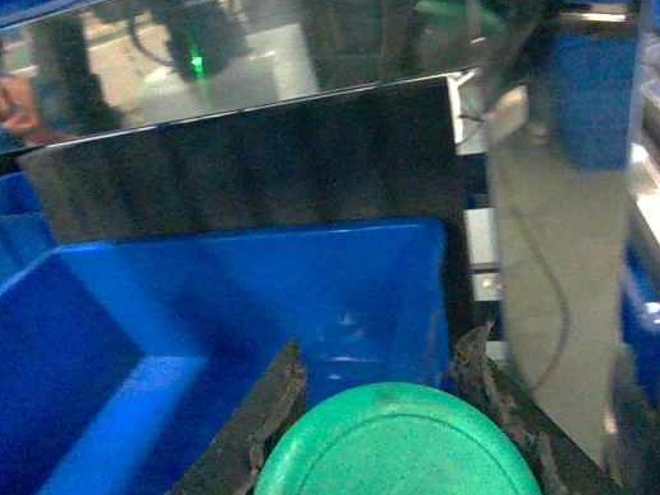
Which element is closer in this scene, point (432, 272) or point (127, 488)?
point (432, 272)

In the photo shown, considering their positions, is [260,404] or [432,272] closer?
[260,404]

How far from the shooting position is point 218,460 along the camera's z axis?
0.219 feet

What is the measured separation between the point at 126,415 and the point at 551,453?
1.926ft

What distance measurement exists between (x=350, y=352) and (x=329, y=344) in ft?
0.080

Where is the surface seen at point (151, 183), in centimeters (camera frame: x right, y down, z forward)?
(-18.4, -6.6, 51.9)

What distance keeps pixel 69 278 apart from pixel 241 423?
23.83 inches

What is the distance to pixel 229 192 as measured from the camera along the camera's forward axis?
19.56 inches

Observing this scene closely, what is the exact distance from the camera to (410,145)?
0.420m

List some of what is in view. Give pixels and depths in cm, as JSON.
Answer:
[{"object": "green button", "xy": [400, 463], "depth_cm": 7.1}, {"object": "blue container", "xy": [174, 306], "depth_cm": 58.0}]

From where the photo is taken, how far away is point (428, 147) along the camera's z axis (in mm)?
416

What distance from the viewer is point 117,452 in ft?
1.738

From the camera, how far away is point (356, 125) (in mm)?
425

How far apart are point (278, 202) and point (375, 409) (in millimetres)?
421

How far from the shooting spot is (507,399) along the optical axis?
0.075m

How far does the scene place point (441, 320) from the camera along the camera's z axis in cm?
33.0

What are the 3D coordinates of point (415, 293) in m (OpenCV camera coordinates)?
(0.059, 0.032, 0.357)

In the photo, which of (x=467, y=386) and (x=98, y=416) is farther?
(x=98, y=416)
